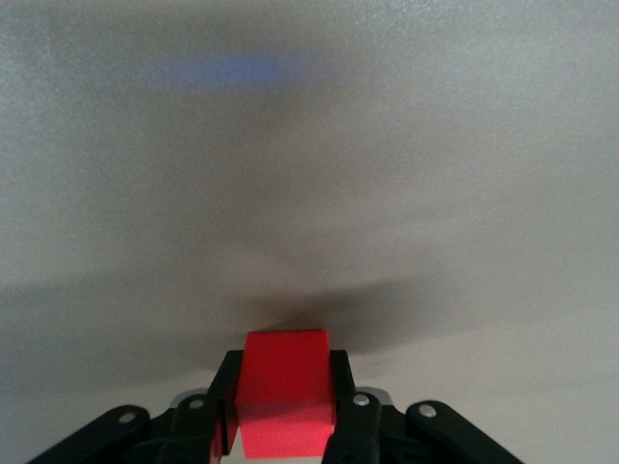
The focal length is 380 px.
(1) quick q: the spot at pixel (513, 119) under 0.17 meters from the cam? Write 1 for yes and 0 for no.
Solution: 1
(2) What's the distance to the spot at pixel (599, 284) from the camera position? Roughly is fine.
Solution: 0.16 meters.
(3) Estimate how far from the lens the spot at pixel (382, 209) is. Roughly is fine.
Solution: 0.14 meters.
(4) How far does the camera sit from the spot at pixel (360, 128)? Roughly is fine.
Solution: 0.12 meters.
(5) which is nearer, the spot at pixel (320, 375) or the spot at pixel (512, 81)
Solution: The spot at pixel (512, 81).
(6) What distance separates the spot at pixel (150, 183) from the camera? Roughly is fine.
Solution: 0.13 meters.
